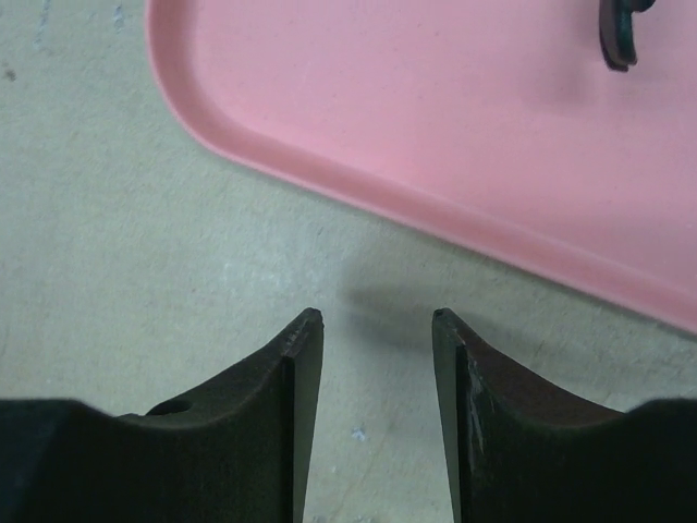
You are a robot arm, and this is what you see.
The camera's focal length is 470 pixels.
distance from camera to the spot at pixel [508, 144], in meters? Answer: Measured from the camera, the spot at pixel [508, 144] is 0.136 meters away.
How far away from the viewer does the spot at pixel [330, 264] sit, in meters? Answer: Relative to the camera, the spot at pixel [330, 264] sits at a depth of 0.163 meters.
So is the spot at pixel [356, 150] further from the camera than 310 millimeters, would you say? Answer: no
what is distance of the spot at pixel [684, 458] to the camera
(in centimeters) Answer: In this image, the depth of the spot at pixel [684, 458] is roughly 3.3 centimeters.
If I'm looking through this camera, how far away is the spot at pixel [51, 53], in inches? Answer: The spot at pixel [51, 53] sits 6.5 inches from the camera.
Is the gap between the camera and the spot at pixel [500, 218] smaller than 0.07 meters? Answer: no
